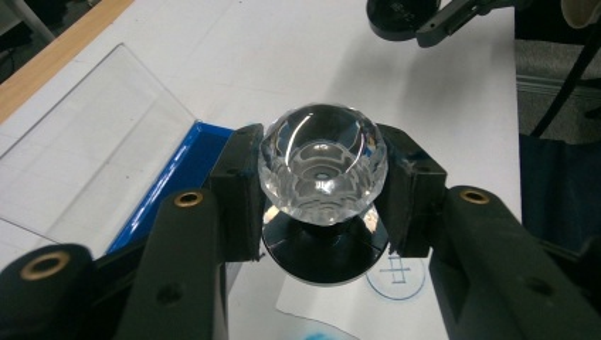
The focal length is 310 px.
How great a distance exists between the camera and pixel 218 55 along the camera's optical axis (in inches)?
13.96

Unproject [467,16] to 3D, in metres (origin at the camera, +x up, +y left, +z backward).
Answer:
(0.108, -0.116, -0.213)

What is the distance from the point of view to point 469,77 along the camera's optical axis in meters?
0.298

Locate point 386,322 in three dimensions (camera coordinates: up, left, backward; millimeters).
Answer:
(-95, -53, -190)

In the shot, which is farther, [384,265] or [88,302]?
[384,265]

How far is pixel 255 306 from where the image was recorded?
20.3cm

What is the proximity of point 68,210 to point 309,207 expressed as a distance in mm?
262

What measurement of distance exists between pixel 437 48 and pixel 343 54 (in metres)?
0.099

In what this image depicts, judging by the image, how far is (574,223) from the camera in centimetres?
24.9

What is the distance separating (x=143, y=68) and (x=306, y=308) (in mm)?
214

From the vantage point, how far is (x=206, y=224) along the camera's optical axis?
68mm

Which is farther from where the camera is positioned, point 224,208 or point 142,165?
point 142,165

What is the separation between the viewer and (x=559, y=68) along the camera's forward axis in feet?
3.827

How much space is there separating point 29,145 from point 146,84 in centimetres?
8.9

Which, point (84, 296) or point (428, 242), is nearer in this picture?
point (84, 296)

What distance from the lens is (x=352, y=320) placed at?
193 mm

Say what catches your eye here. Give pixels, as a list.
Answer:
- clear stamp (322, 165)

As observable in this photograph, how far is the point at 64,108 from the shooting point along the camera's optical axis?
19.7 centimetres
